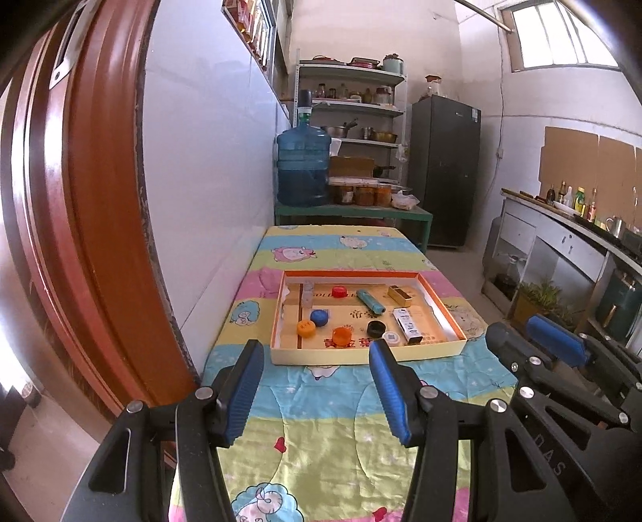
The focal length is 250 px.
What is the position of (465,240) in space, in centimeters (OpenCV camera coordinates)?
(158.4, -42.9, 229.4)

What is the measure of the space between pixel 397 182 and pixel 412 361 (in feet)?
6.866

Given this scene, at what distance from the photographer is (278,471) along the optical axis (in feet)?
0.644

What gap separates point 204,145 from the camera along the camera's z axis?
0.302 metres

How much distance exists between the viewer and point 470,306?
46.9 cm

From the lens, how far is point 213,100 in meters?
0.293

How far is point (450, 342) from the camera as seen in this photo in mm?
329

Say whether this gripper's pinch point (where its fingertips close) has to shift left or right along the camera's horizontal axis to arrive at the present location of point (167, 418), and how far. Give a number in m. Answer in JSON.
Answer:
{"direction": "left", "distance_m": 0.054}

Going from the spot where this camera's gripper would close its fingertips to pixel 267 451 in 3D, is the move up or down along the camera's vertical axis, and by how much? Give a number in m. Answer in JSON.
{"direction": "down", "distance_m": 0.150}

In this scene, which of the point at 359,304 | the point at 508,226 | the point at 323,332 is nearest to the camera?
the point at 323,332

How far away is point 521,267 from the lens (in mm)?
1221

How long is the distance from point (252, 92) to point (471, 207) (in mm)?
2297

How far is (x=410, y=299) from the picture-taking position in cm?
45.0

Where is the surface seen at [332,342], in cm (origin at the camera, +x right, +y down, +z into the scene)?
(2.3, 9.6, 37.4)

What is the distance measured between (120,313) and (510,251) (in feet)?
6.116

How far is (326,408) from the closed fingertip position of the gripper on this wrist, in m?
0.188

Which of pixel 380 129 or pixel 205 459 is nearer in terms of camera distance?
pixel 205 459

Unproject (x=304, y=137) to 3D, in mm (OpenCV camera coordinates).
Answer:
(-62, -665, 1013)

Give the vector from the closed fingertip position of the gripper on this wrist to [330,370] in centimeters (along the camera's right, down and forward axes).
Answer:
(1.7, 8.8, 19.4)

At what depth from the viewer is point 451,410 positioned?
0.065 m

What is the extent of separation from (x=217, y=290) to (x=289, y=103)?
84.44 inches

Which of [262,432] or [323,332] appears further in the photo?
[323,332]

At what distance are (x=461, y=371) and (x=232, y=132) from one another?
607mm

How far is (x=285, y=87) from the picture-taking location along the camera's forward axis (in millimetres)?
1865

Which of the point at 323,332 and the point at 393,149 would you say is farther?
the point at 393,149

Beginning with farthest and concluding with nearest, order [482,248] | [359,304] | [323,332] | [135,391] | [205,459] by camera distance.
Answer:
1. [482,248]
2. [359,304]
3. [323,332]
4. [135,391]
5. [205,459]

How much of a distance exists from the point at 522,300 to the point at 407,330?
126.8 cm
